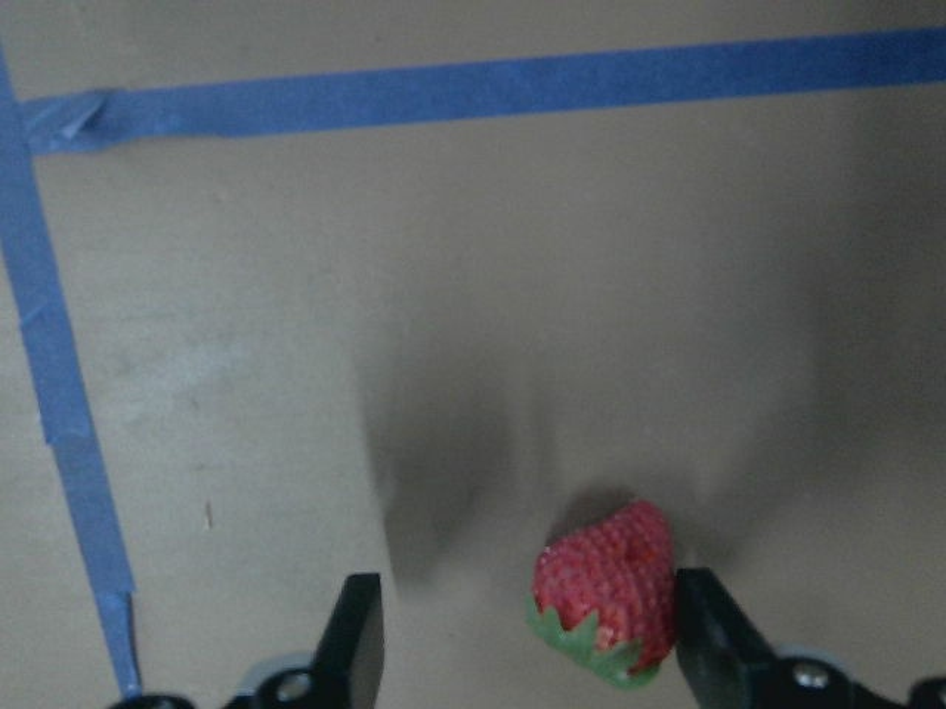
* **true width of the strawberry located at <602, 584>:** 3 centimetres.
